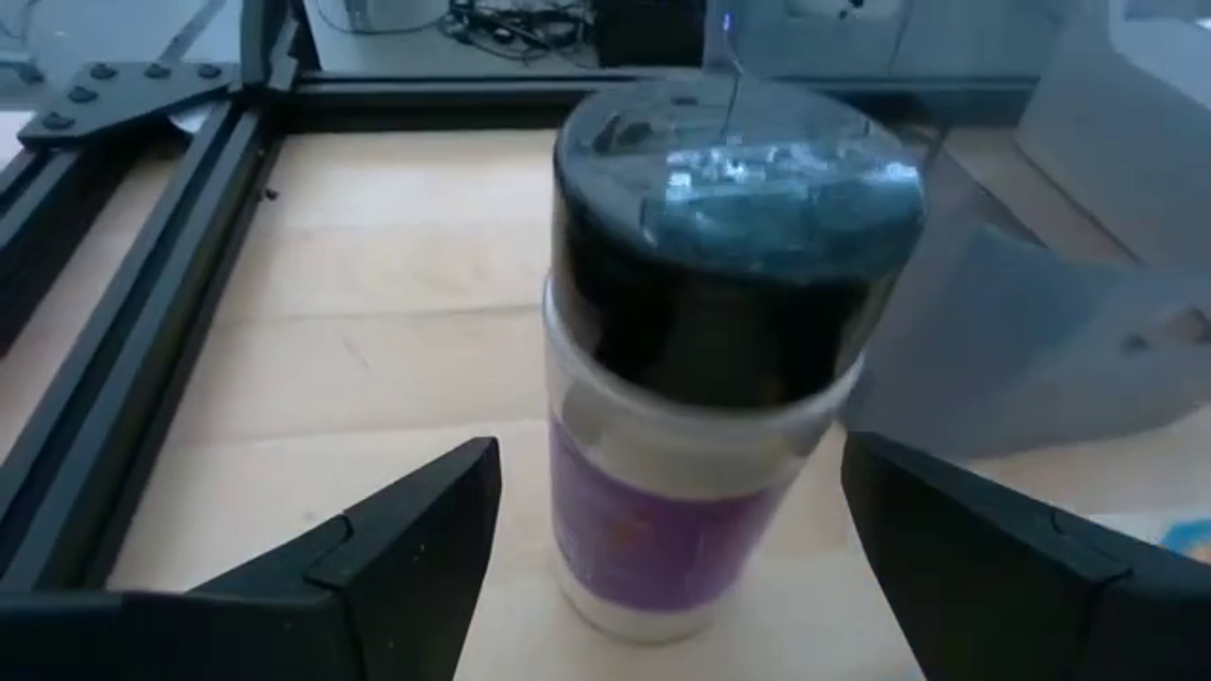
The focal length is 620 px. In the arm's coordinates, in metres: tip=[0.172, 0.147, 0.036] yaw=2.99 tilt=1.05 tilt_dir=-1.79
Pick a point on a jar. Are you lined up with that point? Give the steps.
Jar: pixel (710, 360)
Going straight down, the gripper lands at: (628, 565)
Offset right in the image: about -0.002 m
Offset up in the image: about -0.011 m, after correcting for the viewing angle (in raw pixels, the point is above the landing spot)
Image right, in the arm's axes = (cos(yaw), sin(yaw)) = (cos(2.99), sin(2.99)) = (-0.989, 0.151)
Image up, in the arm's axes = (-sin(yaw), cos(yaw)) = (-0.151, -0.989)
Move = offset right * image right + offset up * image up = -0.002 * (-0.989, 0.151) + (-0.011) * (-0.151, -0.989) = (0.004, 0.011) m
Goal = tip + move = (0.172, 0.147) + (0.004, 0.011) = (0.176, 0.158) m
Distance to move = sqrt(0.004^2 + 0.011^2) = 0.012 m
Lined up (within 0.02 m)? 0.012 < 0.02, so yes
